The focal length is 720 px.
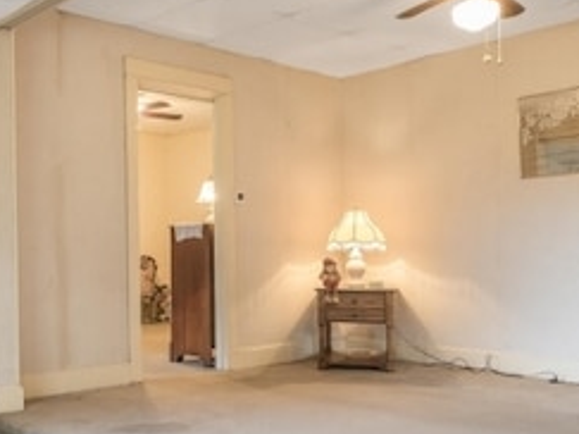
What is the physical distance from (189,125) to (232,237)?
11.8 ft

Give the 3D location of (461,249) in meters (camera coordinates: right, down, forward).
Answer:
(1.28, 0.26, 5.87)

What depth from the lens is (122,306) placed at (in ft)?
15.7

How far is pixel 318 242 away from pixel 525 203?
65.1 inches

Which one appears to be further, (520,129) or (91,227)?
(520,129)

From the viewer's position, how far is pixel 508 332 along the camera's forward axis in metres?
5.61

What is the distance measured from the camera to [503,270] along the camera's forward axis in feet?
18.5

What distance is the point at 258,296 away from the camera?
18.9ft

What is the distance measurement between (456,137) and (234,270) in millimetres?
2014

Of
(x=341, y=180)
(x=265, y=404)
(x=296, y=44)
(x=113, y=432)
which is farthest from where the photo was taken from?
(x=341, y=180)

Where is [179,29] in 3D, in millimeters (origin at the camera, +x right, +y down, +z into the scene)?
(-784, -1302, 5033)

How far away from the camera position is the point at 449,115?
5965 millimetres

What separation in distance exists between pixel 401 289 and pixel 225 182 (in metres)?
1.77

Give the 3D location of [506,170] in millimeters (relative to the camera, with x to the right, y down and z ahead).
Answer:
(1551, -333, 5668)

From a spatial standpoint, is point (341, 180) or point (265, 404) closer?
point (265, 404)

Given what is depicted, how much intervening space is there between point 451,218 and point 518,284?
0.72m

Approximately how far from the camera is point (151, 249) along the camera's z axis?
31.4ft

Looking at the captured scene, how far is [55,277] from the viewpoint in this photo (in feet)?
14.6

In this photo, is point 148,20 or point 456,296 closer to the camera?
point 148,20

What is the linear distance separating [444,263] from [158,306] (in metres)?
4.44

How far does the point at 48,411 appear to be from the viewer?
3.93 m

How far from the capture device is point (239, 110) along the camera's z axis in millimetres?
5681

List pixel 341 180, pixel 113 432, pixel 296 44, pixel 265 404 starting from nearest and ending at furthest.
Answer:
pixel 113 432 → pixel 265 404 → pixel 296 44 → pixel 341 180
